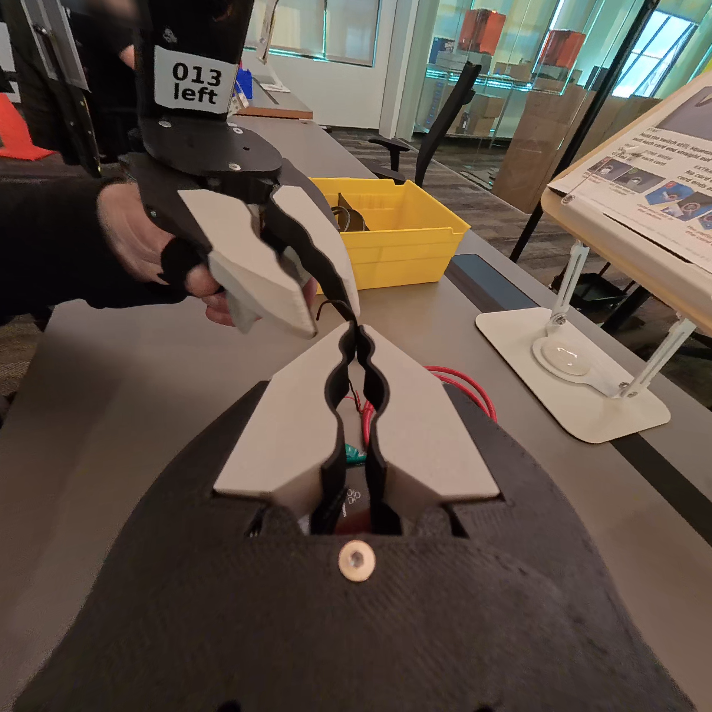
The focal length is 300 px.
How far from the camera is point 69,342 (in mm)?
338

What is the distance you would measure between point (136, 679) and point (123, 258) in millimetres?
262

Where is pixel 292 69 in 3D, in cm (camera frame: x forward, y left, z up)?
(384.8, 82.4, 368.5)

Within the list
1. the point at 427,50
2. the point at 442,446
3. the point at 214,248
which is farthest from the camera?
the point at 427,50

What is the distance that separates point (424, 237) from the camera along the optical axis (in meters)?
0.44

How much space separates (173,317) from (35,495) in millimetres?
222

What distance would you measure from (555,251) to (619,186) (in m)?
2.62

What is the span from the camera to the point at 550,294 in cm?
54.7

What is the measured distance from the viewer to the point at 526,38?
415.7cm

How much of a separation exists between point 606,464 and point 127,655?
1.337ft

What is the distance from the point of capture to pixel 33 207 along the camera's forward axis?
0.708 feet

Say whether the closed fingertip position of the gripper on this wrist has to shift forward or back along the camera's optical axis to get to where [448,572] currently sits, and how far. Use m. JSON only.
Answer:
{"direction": "back", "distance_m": 0.104}

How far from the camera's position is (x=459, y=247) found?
25.16 inches

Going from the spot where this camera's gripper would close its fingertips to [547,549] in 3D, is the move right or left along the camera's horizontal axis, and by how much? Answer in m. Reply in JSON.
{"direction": "right", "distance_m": 0.035}

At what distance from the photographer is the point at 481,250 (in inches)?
25.16

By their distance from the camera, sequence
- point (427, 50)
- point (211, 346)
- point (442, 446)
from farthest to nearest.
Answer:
point (427, 50)
point (211, 346)
point (442, 446)

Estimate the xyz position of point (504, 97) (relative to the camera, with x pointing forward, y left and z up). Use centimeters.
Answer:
(437.3, -216.9, 378.1)

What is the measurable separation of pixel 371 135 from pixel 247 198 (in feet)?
18.27

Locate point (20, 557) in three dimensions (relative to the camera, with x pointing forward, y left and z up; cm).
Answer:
(20.6, 23.1, -13.9)

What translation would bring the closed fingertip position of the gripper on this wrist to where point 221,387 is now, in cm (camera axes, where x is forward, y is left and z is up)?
(17.0, 14.5, -4.9)

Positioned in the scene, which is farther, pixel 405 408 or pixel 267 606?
pixel 405 408

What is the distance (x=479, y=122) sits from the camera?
4.49 meters

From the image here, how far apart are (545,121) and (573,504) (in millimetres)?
3522

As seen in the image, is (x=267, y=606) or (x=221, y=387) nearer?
(x=267, y=606)

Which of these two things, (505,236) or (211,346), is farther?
(505,236)

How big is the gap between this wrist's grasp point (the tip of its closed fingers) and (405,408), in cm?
7.4

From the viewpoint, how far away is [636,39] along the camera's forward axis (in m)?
1.15
